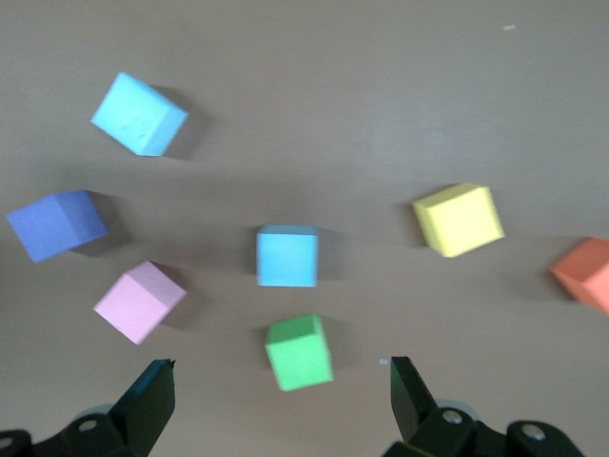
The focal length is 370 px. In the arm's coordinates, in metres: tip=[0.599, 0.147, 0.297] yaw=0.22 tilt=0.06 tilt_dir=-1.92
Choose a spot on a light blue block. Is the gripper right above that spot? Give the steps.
Light blue block: pixel (286, 257)
Going straight down, the gripper lands at: (301, 248)
Offset right in the picture: about -0.017 m
Offset up in the picture: about -0.011 m
Picture right, in the arm's axes = (cos(yaw), sin(yaw)) = (cos(0.22), sin(0.22)) = (0.976, 0.218)
Picture up, in the arm's axes = (-sin(yaw), cos(yaw)) = (-0.218, 0.976)
Move = offset right * picture right + offset up * picture up = -0.017 * (0.976, 0.218) + (-0.011) * (-0.218, 0.976) = (-0.014, -0.014) m
Target = tip + move = (0.599, 0.147) + (-0.014, -0.014) = (0.585, 0.133) m
Distance to move = sqrt((-0.014)^2 + (-0.014)^2) = 0.01980 m
Lined up (within 0.02 m)? 0.01980 < 0.02, so yes
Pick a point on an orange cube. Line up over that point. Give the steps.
Orange cube: pixel (586, 273)
Going straight down, the gripper lands at: (301, 248)
Offset right in the picture: about 0.326 m
Offset up in the picture: about -0.037 m
Picture right, in the arm's axes = (cos(yaw), sin(yaw)) = (cos(0.22), sin(0.22)) = (0.976, 0.218)
Picture up, in the arm's axes = (-sin(yaw), cos(yaw)) = (-0.218, 0.976)
Move = offset right * picture right + offset up * picture up = 0.326 * (0.976, 0.218) + (-0.037) * (-0.218, 0.976) = (0.326, 0.035) m
Target = tip + move = (0.599, 0.147) + (0.326, 0.035) = (0.925, 0.182) m
Distance to move = sqrt(0.326^2 + 0.035^2) = 0.328 m
Lined up before the move (within 0.02 m)? 0.328 >= 0.02, so no
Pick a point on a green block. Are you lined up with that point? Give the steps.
Green block: pixel (300, 351)
Going straight down, the gripper lands at: (301, 248)
Offset right in the picture: about -0.004 m
Offset up in the picture: about -0.123 m
Picture right, in the arm's axes = (cos(yaw), sin(yaw)) = (cos(0.22), sin(0.22)) = (0.976, 0.218)
Picture up, in the arm's axes = (-sin(yaw), cos(yaw)) = (-0.218, 0.976)
Move = offset right * picture right + offset up * picture up = -0.004 * (0.976, 0.218) + (-0.123) * (-0.218, 0.976) = (0.023, -0.121) m
Target = tip + move = (0.599, 0.147) + (0.023, -0.121) = (0.622, 0.026) m
Distance to move = sqrt(0.023^2 + (-0.121)^2) = 0.123 m
Lined up (within 0.02 m)? 0.123 >= 0.02, so no
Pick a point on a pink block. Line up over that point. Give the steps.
Pink block: pixel (140, 301)
Going straight down, the gripper lands at: (301, 248)
Offset right in the picture: about -0.184 m
Offset up in the picture: about -0.060 m
Picture right, in the arm's axes = (cos(yaw), sin(yaw)) = (cos(0.22), sin(0.22)) = (0.976, 0.218)
Picture up, in the arm's axes = (-sin(yaw), cos(yaw)) = (-0.218, 0.976)
Move = offset right * picture right + offset up * picture up = -0.184 * (0.976, 0.218) + (-0.060) * (-0.218, 0.976) = (-0.167, -0.099) m
Target = tip + move = (0.599, 0.147) + (-0.167, -0.099) = (0.432, 0.048) m
Distance to move = sqrt((-0.167)^2 + (-0.099)^2) = 0.194 m
Lined up before the move (within 0.02 m)? 0.194 >= 0.02, so no
